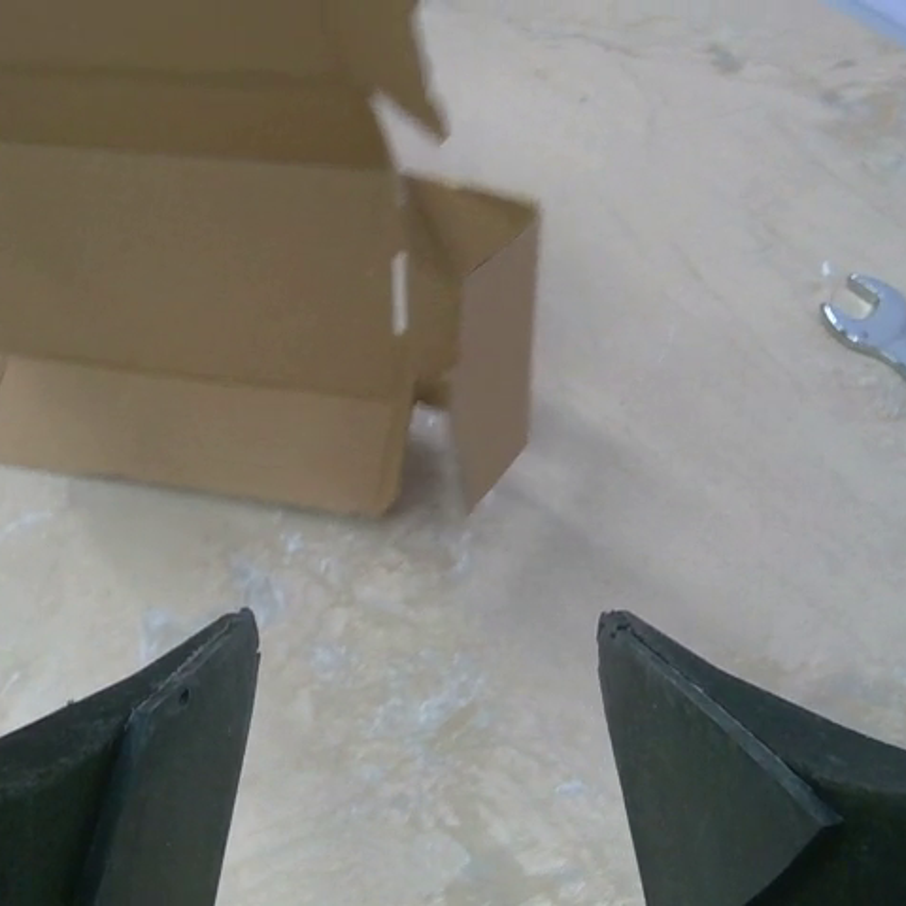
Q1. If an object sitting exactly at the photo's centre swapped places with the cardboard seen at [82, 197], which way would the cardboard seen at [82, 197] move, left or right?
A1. right

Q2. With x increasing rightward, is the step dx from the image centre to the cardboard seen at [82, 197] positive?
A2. no

